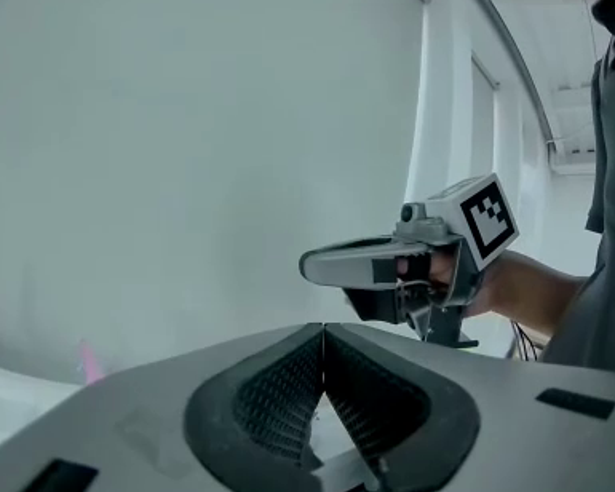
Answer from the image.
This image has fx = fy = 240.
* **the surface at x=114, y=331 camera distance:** 514 millimetres
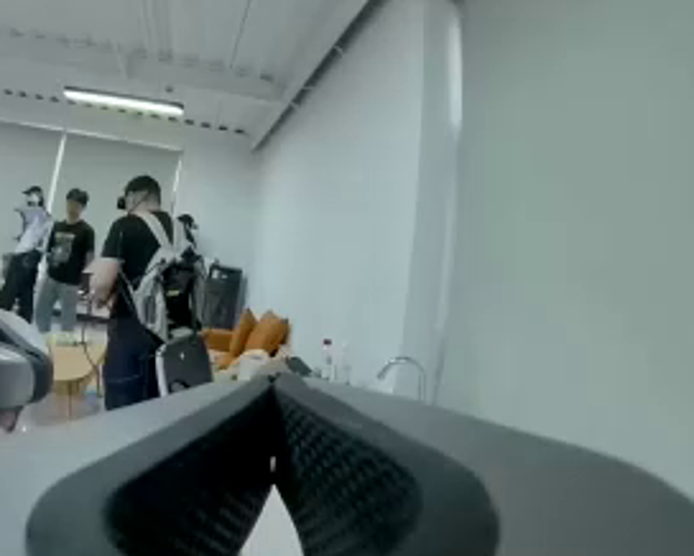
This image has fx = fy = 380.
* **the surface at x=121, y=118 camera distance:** 3508 millimetres
